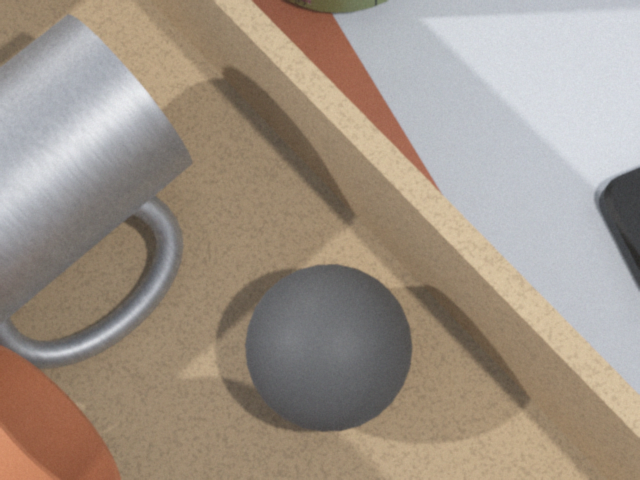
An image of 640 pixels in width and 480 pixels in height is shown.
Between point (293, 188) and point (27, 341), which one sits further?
point (293, 188)

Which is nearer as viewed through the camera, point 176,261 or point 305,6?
point 176,261

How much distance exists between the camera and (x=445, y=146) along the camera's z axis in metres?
0.417

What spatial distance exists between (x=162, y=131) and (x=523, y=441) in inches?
6.61

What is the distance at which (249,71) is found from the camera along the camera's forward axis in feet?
1.245

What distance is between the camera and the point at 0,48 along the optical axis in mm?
426

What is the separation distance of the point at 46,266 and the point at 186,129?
0.306 feet

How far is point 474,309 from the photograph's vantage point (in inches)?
14.20

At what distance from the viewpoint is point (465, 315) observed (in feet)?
1.236

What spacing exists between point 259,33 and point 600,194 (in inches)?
5.95

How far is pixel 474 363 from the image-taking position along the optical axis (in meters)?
0.390

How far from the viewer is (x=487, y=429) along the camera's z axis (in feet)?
1.259

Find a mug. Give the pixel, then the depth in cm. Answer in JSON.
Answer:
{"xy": [79, 181], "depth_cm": 33.7}

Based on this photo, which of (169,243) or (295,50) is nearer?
(295,50)

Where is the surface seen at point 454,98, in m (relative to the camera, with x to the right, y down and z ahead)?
(0.053, -0.056, 0.422)

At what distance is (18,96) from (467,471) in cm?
20.0

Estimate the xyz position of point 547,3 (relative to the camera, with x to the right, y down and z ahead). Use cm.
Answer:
(9.2, -9.6, 43.3)

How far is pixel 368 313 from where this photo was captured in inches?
13.47
